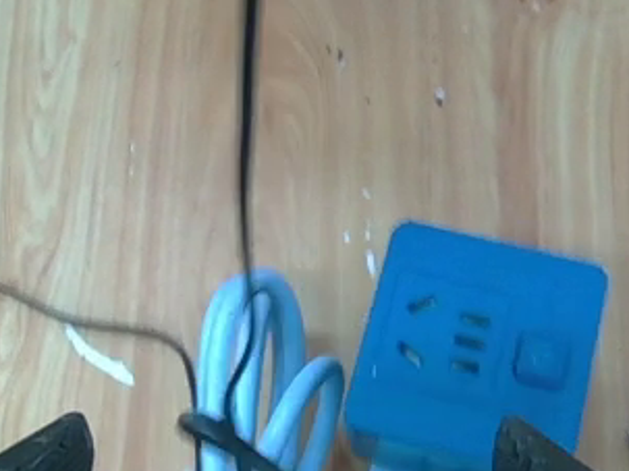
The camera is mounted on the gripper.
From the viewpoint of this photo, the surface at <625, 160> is thirty-three centimetres away.
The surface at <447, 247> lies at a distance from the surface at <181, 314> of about thirteen centimetres.
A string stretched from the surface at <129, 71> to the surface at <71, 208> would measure six centimetres.
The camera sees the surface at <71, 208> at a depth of thirty-five centimetres.
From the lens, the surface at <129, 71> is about thirty-six centimetres away.
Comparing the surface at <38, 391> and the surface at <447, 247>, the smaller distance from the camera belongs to the surface at <447, 247>.
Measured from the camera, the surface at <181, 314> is thirty-three centimetres away.
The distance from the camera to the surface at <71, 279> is thirty-four centimetres.
